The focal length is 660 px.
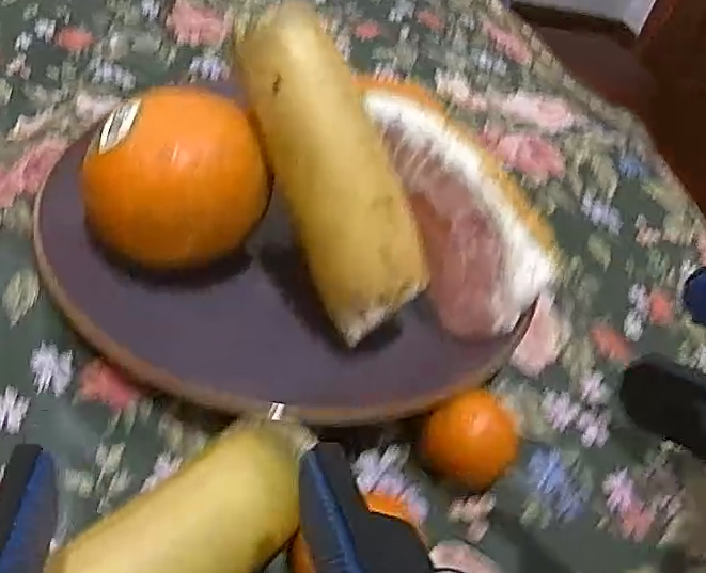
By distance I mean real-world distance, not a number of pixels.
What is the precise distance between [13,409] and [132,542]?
64 mm

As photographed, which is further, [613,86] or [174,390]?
[613,86]

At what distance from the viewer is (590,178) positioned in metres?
0.358

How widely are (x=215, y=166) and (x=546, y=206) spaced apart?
0.595 ft

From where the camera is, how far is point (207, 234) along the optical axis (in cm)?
21.0

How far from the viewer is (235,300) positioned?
0.230 m

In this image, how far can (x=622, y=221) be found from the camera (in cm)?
34.8

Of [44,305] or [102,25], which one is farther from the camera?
[102,25]

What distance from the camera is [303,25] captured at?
206 mm

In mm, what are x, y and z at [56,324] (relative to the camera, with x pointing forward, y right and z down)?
(194, -94, 12)

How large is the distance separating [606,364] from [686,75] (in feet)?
7.015

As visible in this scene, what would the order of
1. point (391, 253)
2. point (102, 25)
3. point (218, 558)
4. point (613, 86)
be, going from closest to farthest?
1. point (218, 558)
2. point (391, 253)
3. point (102, 25)
4. point (613, 86)

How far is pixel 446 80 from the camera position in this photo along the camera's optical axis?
40.4 cm

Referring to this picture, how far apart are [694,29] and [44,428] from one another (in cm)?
232.1

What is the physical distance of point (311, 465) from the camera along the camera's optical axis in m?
0.107

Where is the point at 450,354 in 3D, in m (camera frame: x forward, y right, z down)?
(0.221, 0.034, 0.023)

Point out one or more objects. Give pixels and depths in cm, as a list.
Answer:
- small tangerine (466, 439): 19.7 cm
- pomelo wedge (484, 238): 21.5 cm
- dark brown plate (210, 345): 20.8 cm

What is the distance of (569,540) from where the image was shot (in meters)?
0.205
